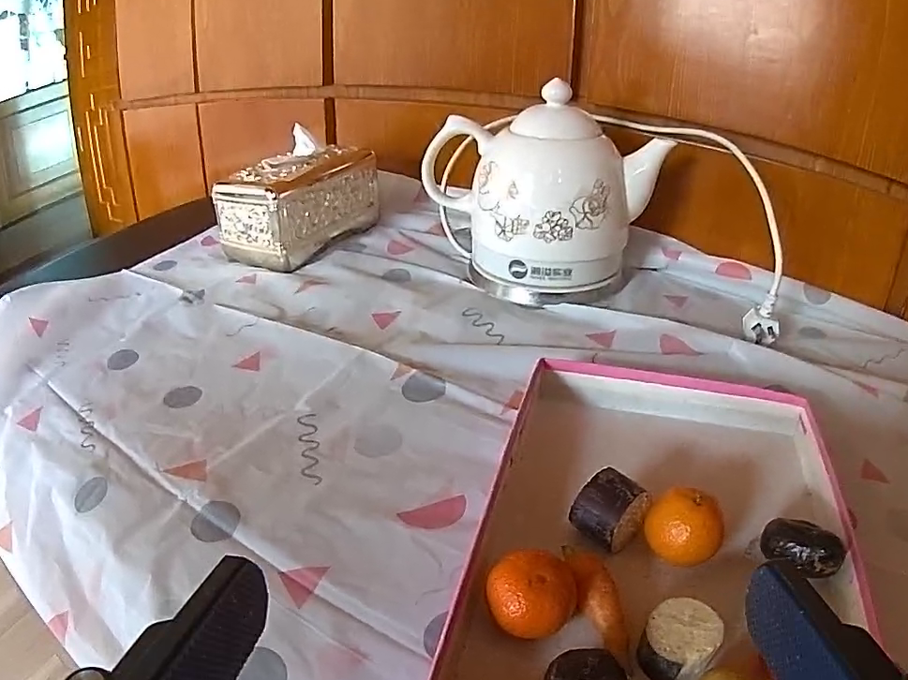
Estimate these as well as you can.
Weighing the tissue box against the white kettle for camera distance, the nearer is the white kettle.
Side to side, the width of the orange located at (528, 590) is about 3.7 centimeters.
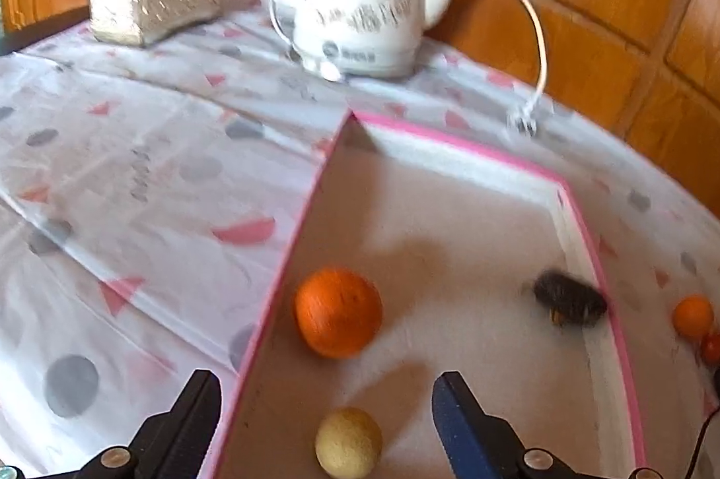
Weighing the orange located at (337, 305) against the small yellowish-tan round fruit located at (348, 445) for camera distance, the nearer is the small yellowish-tan round fruit.
